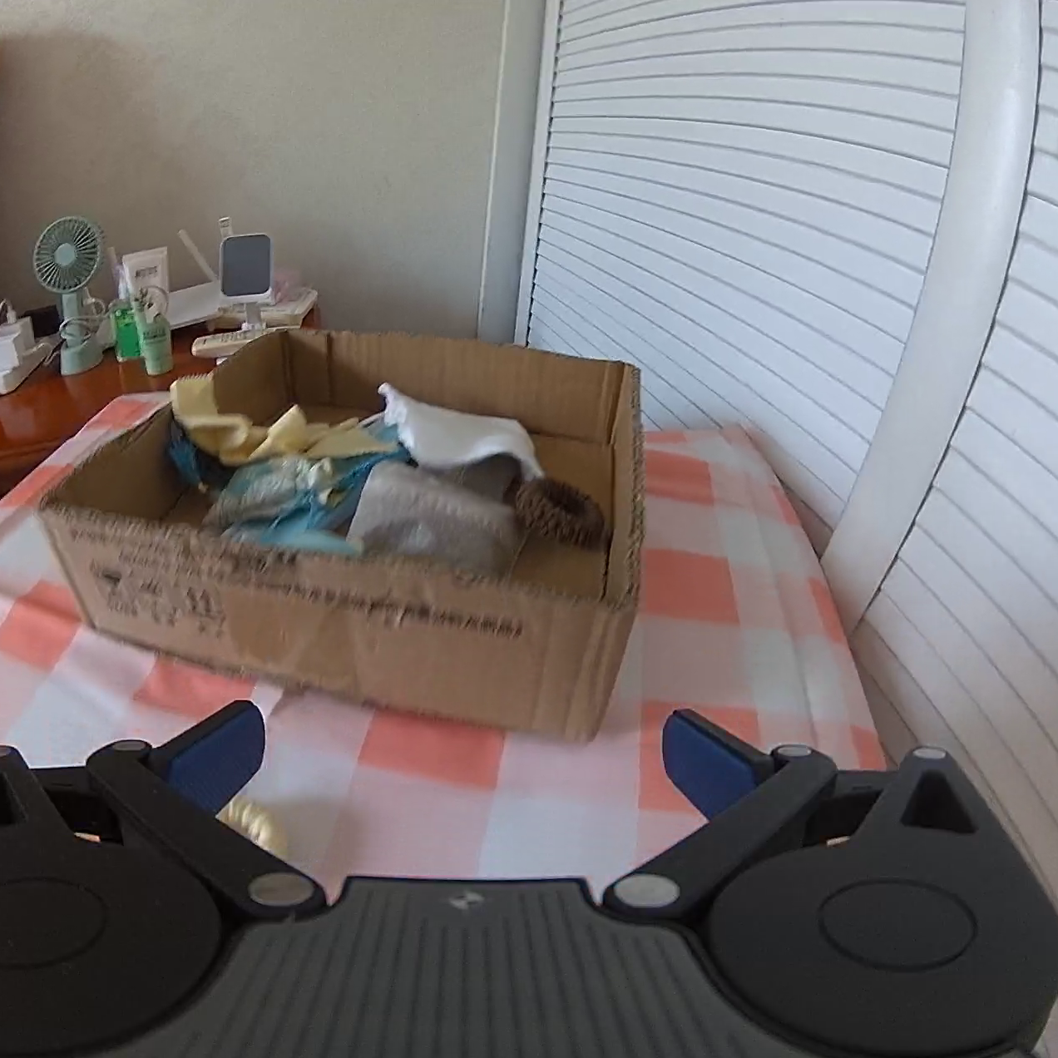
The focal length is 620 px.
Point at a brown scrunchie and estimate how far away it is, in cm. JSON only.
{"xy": [553, 509], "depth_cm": 29.7}
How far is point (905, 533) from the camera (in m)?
0.29
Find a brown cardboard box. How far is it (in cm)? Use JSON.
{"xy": [530, 648], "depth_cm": 21.0}
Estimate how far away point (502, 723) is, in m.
0.24
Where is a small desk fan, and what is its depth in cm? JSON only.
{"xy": [68, 249], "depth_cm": 60.2}
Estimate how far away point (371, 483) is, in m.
0.30
